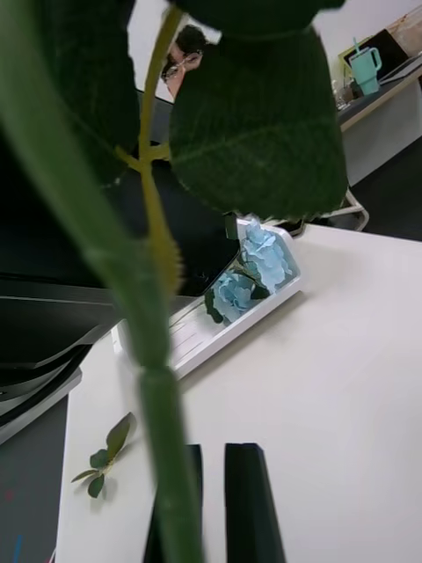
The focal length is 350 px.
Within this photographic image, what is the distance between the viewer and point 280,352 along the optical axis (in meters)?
0.546

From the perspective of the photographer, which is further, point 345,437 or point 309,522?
point 345,437

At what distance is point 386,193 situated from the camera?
244.7cm

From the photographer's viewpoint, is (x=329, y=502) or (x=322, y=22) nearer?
(x=329, y=502)

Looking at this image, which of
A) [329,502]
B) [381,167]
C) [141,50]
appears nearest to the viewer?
[329,502]

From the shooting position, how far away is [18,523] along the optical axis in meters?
1.676

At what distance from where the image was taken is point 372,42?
2.071 metres

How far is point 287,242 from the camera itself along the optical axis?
619mm

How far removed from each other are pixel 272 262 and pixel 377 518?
371mm

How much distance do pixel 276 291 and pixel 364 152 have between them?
8.633ft

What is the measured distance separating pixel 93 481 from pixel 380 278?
1.791 feet

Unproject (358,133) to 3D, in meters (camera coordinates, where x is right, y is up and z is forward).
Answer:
(1.180, 1.163, 2.666)

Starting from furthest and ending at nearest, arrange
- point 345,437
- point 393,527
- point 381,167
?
point 381,167 > point 345,437 > point 393,527

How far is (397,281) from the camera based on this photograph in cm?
53.3

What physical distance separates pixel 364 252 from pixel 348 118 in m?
1.333

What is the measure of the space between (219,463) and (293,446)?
100mm

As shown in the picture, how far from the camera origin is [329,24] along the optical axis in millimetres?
2254

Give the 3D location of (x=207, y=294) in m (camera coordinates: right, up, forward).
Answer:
(0.001, -0.022, 0.651)

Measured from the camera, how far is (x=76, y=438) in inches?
25.68

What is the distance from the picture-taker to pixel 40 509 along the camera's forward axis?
1675 millimetres

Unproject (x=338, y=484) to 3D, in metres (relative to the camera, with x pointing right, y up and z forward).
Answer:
(0.132, -0.201, 0.342)

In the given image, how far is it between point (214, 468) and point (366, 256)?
445 mm

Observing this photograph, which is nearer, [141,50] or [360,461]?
[360,461]
